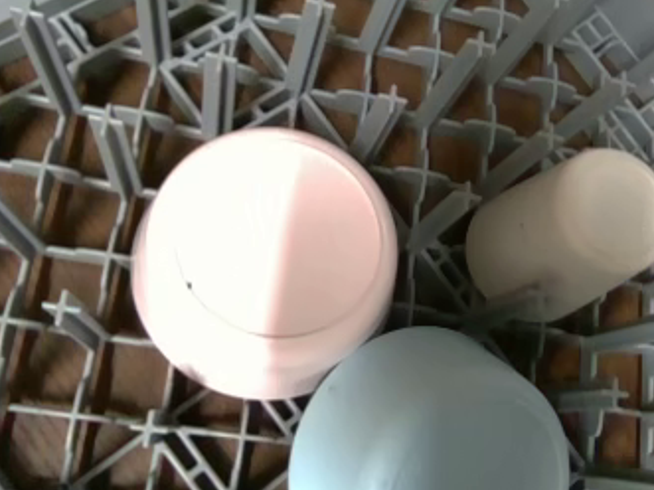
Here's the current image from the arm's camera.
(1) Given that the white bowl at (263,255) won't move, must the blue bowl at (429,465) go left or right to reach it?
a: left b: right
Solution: a
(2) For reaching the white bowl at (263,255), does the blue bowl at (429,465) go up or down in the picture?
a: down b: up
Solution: b
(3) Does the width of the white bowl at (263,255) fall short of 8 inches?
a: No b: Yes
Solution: b
